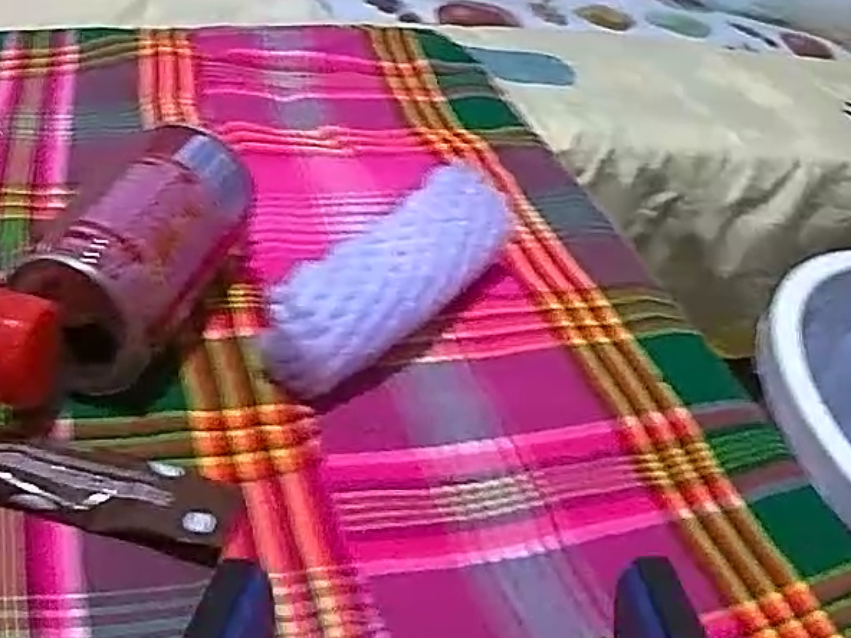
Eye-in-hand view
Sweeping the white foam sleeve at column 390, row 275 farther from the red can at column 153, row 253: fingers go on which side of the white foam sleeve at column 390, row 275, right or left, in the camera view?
left
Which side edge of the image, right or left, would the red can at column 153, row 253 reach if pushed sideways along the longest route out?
right
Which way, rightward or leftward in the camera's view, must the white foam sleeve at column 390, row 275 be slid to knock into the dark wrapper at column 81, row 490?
leftward
